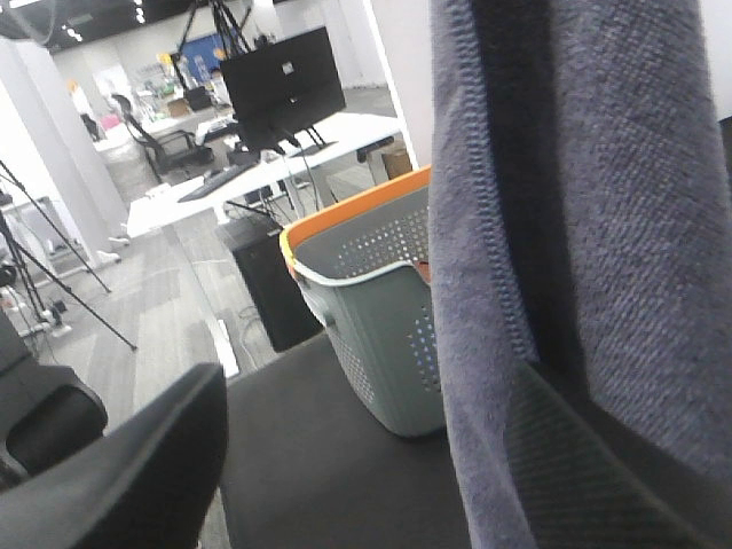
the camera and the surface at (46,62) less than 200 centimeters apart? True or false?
False.

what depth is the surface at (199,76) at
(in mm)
4982

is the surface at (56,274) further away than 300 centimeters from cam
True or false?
True.

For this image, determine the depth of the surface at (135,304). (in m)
3.536

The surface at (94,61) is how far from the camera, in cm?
491.0

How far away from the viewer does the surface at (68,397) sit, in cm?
50.9

